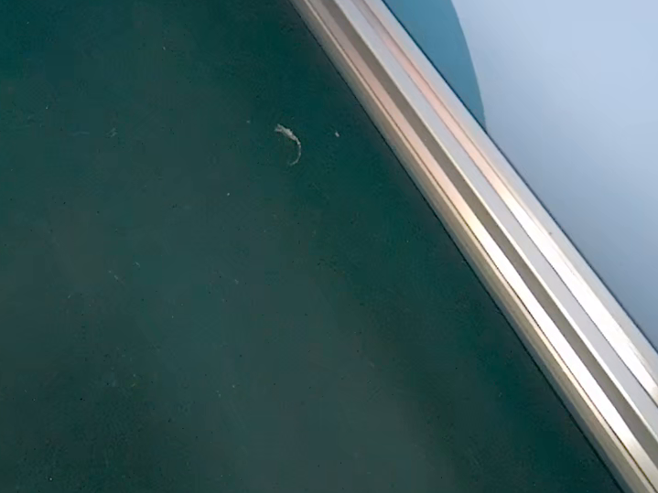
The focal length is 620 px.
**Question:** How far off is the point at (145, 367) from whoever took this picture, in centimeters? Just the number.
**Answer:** 31.1

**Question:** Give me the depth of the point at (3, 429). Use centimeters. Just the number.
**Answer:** 27.3

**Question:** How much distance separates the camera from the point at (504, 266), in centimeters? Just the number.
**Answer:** 32.4

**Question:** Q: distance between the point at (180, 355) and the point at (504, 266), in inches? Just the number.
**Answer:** 6.8

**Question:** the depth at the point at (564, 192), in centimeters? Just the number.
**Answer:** 36.1

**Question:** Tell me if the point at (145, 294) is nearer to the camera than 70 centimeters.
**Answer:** yep

